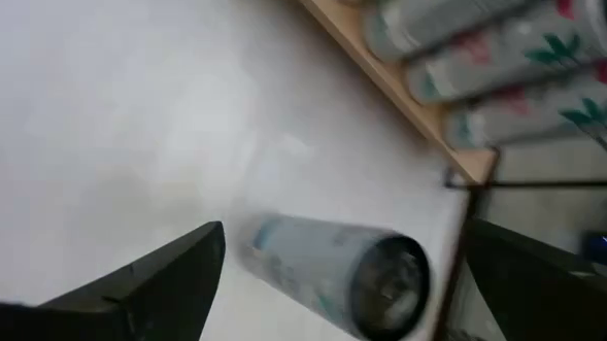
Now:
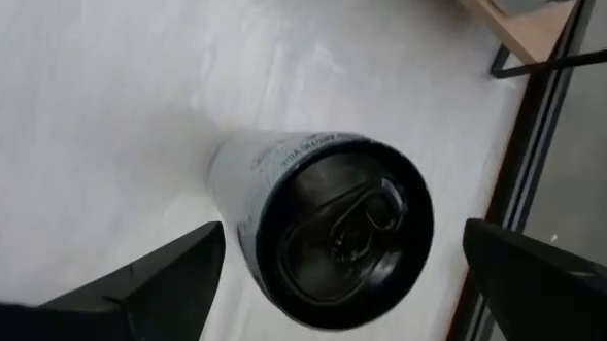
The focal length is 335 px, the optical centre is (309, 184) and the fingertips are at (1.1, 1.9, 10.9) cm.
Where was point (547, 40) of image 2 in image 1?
[479, 169]
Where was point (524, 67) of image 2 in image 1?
[466, 184]
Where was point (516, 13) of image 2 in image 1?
[459, 148]
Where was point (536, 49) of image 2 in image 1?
[473, 173]
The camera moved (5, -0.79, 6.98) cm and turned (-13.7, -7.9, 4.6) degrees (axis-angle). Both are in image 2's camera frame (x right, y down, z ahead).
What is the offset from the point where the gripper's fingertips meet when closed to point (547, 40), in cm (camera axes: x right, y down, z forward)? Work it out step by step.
In image 1: (479, 169)
Lens distortion: small, but the shift is too small to rely on once the turn is undone
Depth ≈ 26.1 cm
Right of the camera ≈ 18.8 cm
Down from the camera ≈ -11.3 cm
From the fingertips = (right, down, depth) − fingertips = (18.8, -11.3, 26.1) − (1.1, 1.9, 10.9) = (17.7, -13.2, 15.2) cm
Between the fingers? no
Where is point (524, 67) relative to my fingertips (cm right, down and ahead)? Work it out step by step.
In image 1: (466, 184)
Lens distortion: small, but the shift is too small to rely on once the turn is undone
Depth ≈ 27.6 cm
Right of the camera ≈ 17.9 cm
Down from the camera ≈ -9.7 cm
From the fingertips = (right, down, depth) − fingertips = (17.9, -9.7, 27.6) − (1.1, 1.9, 10.9) = (16.8, -11.6, 16.7) cm
Between the fingers? no
